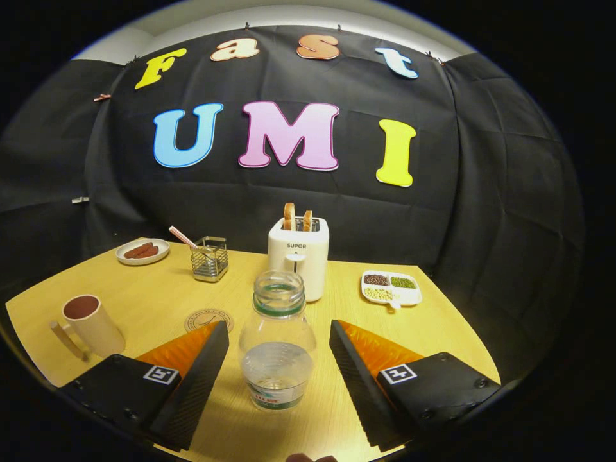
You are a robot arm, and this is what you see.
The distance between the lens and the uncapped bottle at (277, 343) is 11.4 cm.
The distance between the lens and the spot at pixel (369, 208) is 73.8 cm.
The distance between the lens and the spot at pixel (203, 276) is 47.1 cm.
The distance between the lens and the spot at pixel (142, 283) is 40.3 cm.
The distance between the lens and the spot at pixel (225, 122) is 64.5 cm.
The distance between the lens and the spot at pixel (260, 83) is 61.3 cm.
